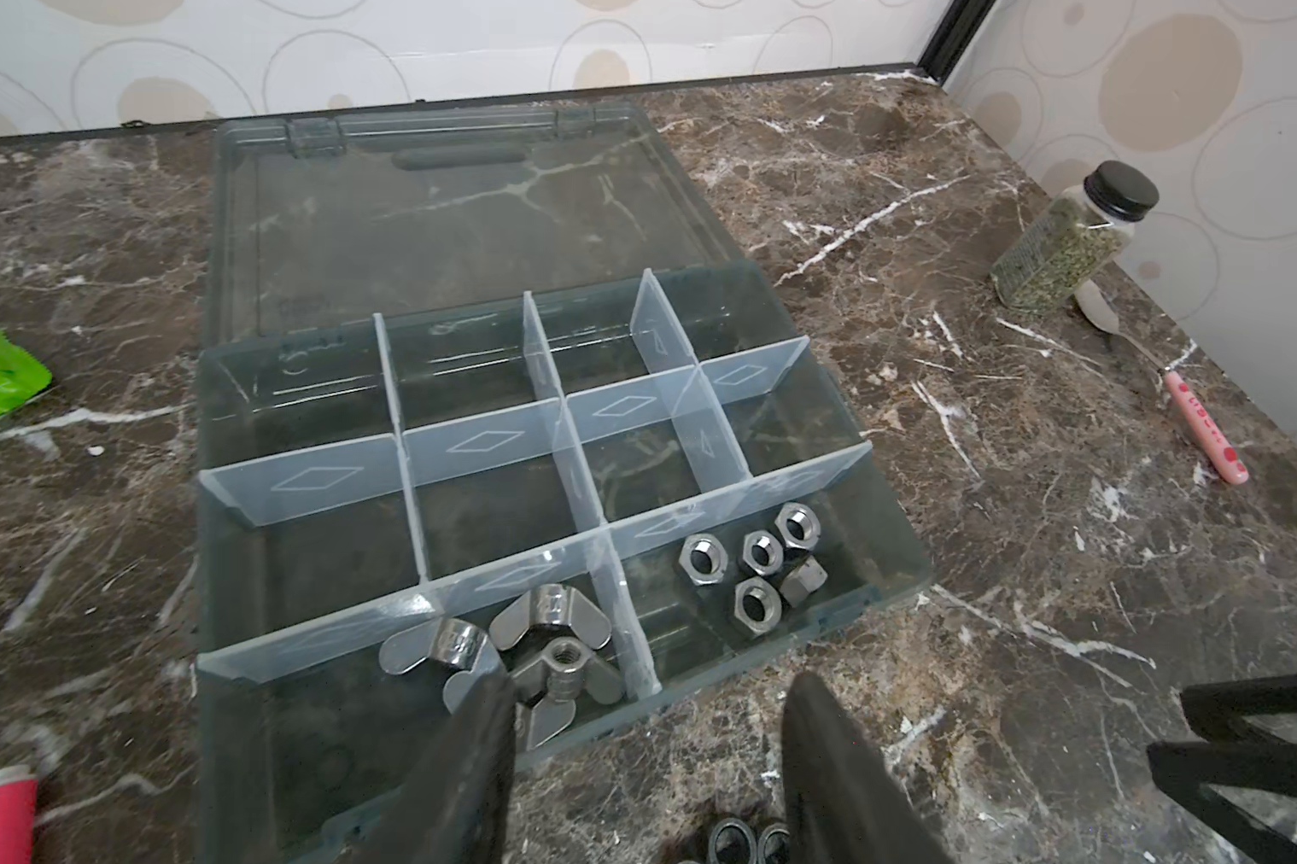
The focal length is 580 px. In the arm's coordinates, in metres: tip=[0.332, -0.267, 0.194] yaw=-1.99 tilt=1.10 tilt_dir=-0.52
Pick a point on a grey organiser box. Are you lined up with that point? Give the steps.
Grey organiser box: pixel (513, 384)
Spot straight below the gripper: (554, 780)
Gap right in the picture: about -0.040 m
Gap up in the picture: about 0.179 m
Picture right, in the arm's axes = (cos(yaw), sin(yaw)) = (cos(-1.99), sin(-1.99)) = (-0.407, -0.913)
Picture up, in the arm's axes = (-sin(yaw), cos(yaw)) = (0.913, -0.407)
Move = gap right * picture right + gap up * picture up = -0.040 * (-0.407, -0.913) + 0.179 * (0.913, -0.407) = (0.180, -0.036) m
Goal = tip + move = (0.332, -0.267) + (0.180, -0.036) = (0.512, -0.303) m
Length of the move = sqrt(0.180^2 + (-0.036)^2) = 0.184 m
Lined up (within 0.02 m)? 0.184 >= 0.02, so no
